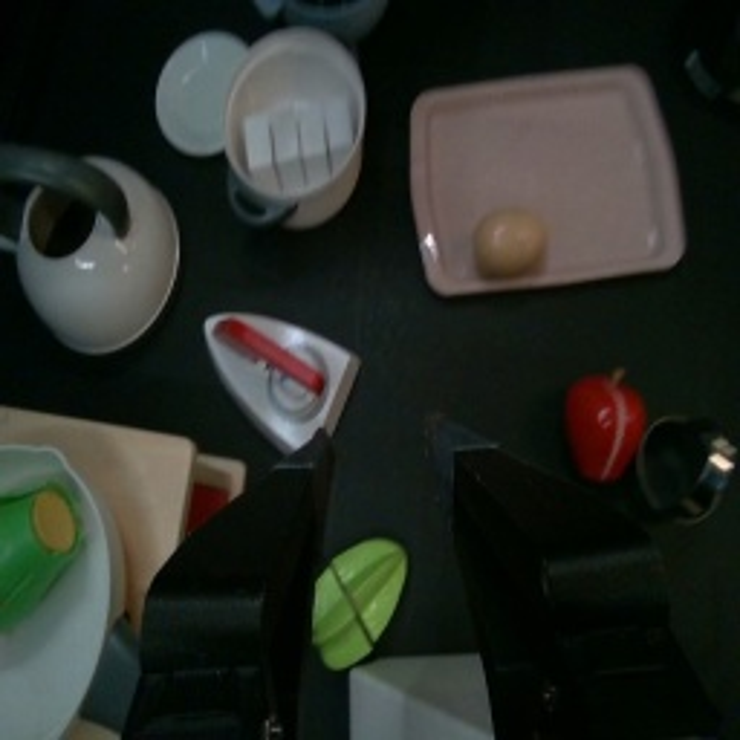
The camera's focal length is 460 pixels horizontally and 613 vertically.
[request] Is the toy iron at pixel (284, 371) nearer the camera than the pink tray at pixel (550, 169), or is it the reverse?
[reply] The toy iron.
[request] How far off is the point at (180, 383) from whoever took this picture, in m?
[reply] 0.371 m.
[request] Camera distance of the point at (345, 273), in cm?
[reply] 39.0 cm.
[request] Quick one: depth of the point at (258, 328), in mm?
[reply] 344 mm.
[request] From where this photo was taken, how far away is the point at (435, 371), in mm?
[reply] 370 mm.
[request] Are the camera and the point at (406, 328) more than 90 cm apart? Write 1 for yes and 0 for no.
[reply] 0
